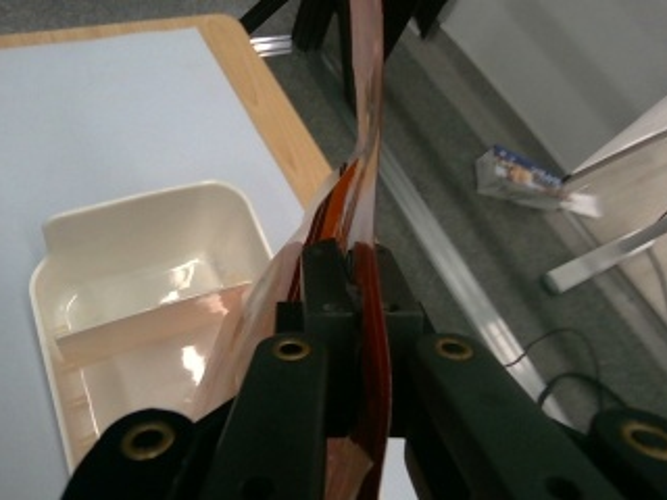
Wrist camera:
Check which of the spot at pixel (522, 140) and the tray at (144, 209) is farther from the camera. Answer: the spot at pixel (522, 140)
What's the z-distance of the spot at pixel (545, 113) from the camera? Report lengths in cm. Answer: about 158.8 centimetres
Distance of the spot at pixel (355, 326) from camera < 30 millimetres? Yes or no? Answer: no
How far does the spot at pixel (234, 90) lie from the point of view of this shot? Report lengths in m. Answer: about 0.481 metres
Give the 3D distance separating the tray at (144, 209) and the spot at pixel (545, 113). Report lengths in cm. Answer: about 161.3 centimetres
